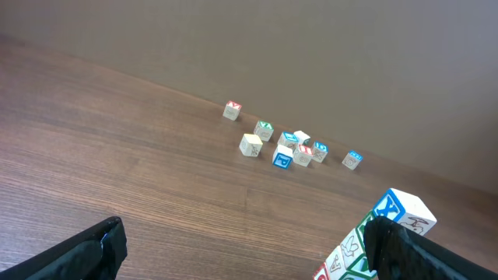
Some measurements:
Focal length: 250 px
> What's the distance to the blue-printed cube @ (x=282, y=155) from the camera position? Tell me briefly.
Roughly 46.9 cm from the viewpoint.
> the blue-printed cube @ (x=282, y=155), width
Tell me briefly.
3.7 cm wide.
